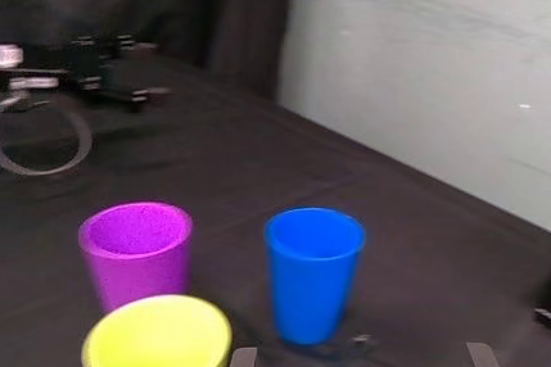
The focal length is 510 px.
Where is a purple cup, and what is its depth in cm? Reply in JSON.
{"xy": [132, 243], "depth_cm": 35.4}
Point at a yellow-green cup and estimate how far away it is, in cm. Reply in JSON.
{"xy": [154, 356], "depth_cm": 26.7}
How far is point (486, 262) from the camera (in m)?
0.473
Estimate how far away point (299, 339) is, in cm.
35.6
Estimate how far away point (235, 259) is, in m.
0.439
